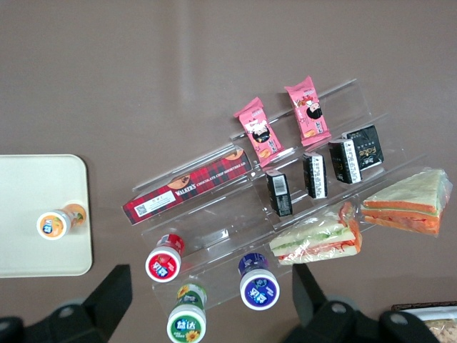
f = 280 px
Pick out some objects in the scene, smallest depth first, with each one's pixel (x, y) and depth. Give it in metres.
1. wrapped sandwich: [333, 231], 0.367 m
2. wrapped sandwich: [416, 203], 0.369 m
3. small black box: [314, 167], 0.455 m
4. small black box: [277, 185], 0.456 m
5. small black box: [345, 163], 0.456 m
6. small black box: [365, 139], 0.477 m
7. red plaid cookie box: [148, 204], 0.484 m
8. orange label bottle: [53, 224], 0.510 m
9. pink snack packet: [253, 118], 0.517 m
10. pink snack packet: [313, 126], 0.524 m
11. white tray: [31, 186], 0.583 m
12. clear plastic tray: [217, 227], 0.598 m

